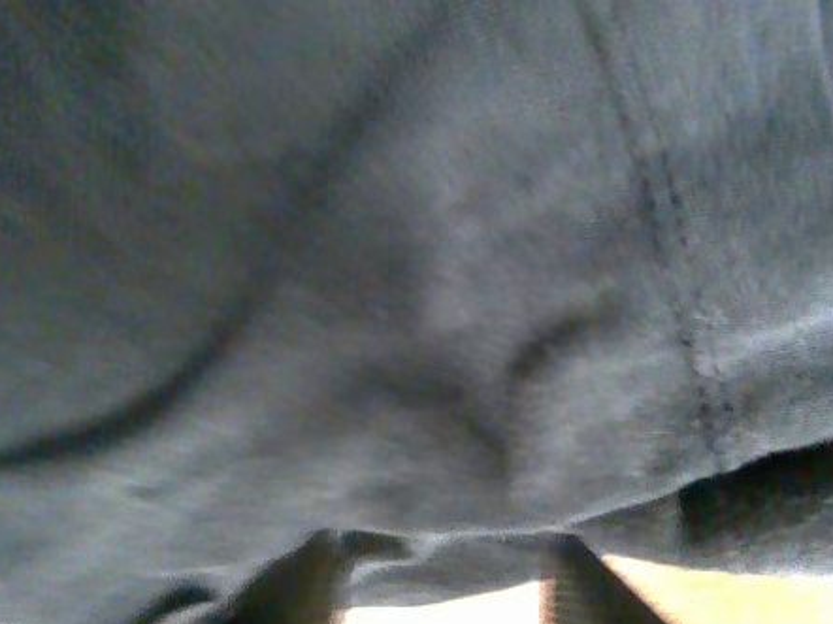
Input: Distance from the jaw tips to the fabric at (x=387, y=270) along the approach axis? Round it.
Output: ~3 cm.
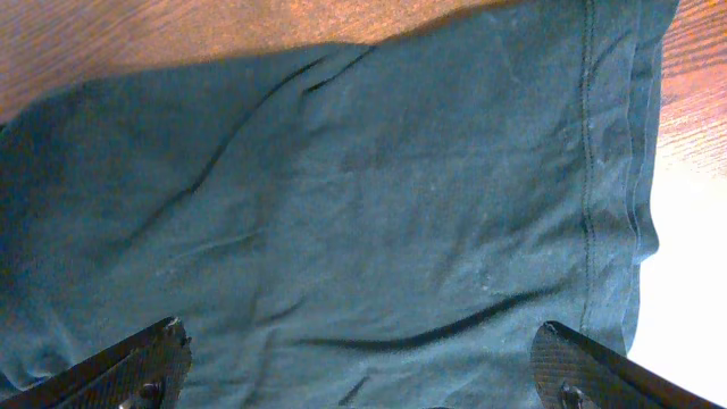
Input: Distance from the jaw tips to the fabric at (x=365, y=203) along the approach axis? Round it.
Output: ~14 cm.
